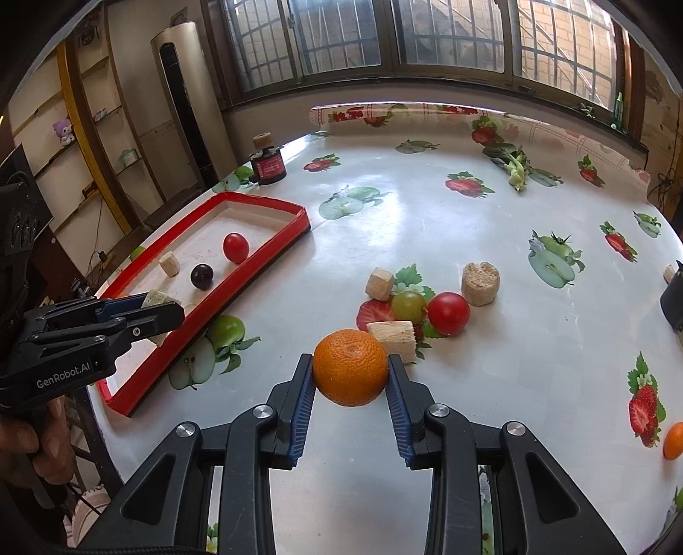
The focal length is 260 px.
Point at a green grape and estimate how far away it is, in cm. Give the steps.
Position in the image: (409, 305)
Edge pixels: (391, 308), (425, 308)
Size in the image = 425 - 391 = 34 px
True size ~ 2.6 cm
Depth = focal length * true size / size in the image = 260 * 2.6 / 34 = 19.9 cm
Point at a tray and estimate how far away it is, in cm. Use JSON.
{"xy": [265, 256], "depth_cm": 25.5}
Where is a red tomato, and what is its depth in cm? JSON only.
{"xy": [448, 313], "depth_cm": 17.7}
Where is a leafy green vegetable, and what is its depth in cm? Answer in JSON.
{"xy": [515, 164], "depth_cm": 33.7}
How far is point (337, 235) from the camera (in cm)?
28.9
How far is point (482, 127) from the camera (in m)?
0.44
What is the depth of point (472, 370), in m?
0.17
